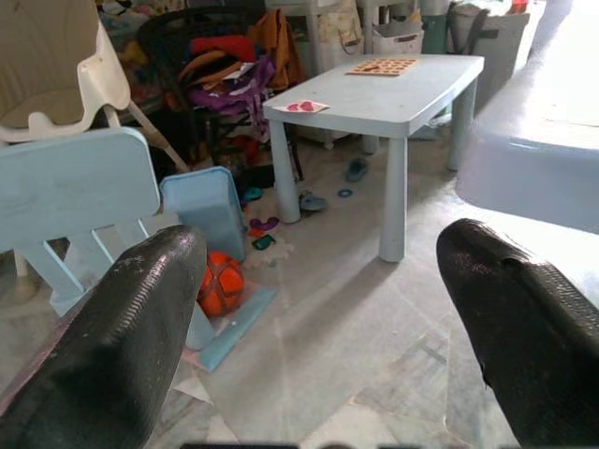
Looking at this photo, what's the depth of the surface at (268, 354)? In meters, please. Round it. About 0.99 m.
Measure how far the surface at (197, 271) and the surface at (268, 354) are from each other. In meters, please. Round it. About 0.95 m.
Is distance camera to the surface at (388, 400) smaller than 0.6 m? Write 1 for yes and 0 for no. 0
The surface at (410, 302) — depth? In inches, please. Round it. About 42 in.
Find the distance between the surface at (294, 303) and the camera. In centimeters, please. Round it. About 112 cm.
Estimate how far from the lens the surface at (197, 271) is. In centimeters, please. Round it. About 10 cm.
